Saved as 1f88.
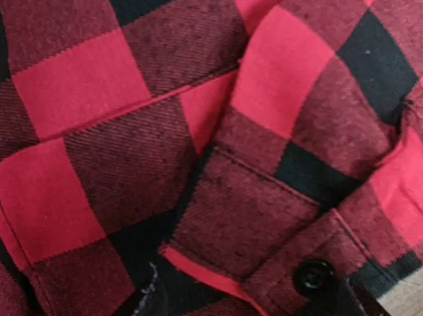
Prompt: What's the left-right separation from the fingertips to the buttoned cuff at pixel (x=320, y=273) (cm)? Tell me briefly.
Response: Probably 2.1 cm right.

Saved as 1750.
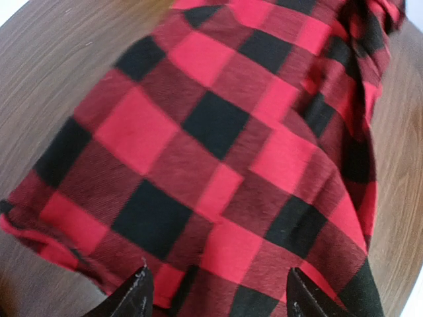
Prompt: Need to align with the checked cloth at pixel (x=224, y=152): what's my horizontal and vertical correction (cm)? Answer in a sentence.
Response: Move the gripper 0.3 cm right and 3.3 cm up.

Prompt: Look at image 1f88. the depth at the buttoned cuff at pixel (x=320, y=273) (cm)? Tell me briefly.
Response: Somewhere near 9.5 cm.

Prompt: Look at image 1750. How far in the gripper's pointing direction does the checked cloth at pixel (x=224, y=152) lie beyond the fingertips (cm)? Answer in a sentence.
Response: It's 7.7 cm.

